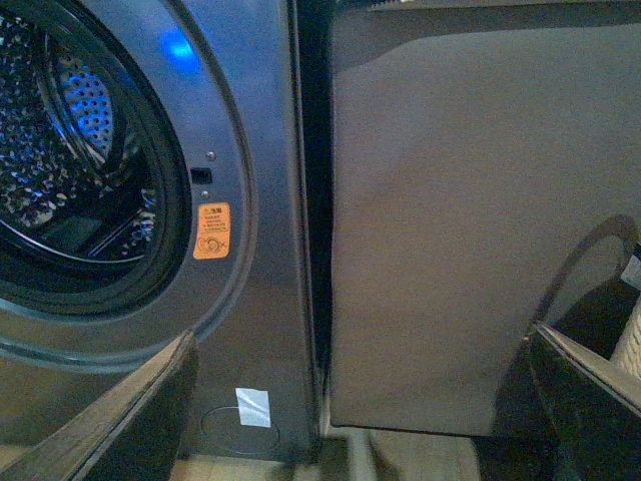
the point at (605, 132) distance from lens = 12.7 inches
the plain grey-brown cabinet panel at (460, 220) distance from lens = 14.8 inches
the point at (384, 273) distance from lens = 16.5 inches
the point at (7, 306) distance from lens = 19.3 inches
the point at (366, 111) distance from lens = 13.3 inches
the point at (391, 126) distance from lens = 13.4 inches
